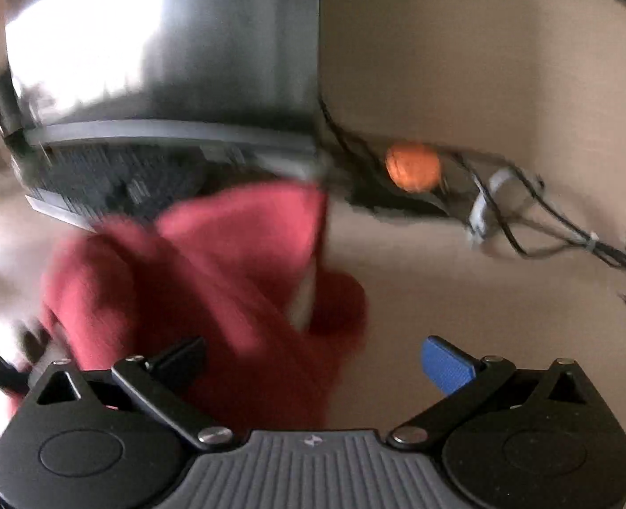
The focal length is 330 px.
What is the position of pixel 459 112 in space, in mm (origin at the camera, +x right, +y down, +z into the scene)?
(161, -157, 317)

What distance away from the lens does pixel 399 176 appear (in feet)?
1.06

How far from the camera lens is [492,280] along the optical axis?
23.9cm

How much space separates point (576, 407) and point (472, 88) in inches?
13.49

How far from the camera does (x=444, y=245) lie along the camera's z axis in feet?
0.90

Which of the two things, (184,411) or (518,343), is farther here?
(518,343)

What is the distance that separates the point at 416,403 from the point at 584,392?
12.9 centimetres

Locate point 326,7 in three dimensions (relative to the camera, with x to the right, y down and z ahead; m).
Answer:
(0.015, -0.288, 0.308)

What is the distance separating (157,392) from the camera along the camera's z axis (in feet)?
0.22

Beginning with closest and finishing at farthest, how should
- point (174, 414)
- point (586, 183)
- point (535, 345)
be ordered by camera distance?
point (174, 414) → point (535, 345) → point (586, 183)

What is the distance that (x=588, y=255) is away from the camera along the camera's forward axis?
0.820ft

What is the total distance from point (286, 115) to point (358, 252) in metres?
0.14

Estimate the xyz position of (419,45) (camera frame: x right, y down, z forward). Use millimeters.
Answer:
(115, -227, 295)

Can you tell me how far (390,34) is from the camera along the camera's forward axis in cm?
30.1

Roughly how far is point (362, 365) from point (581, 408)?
0.509 feet

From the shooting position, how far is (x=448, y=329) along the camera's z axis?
0.21m

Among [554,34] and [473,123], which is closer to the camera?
[554,34]

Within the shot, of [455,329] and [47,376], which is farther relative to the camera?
[455,329]

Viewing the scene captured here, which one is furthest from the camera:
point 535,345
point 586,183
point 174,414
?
point 586,183

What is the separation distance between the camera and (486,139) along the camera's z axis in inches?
12.35

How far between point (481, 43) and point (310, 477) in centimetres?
37.6

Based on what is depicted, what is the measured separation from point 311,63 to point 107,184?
0.909 ft

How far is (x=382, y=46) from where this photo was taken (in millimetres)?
315
